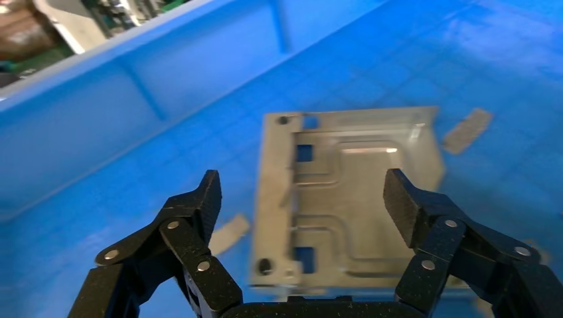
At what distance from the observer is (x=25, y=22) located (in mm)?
1863

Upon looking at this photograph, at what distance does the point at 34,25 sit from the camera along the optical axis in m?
1.881
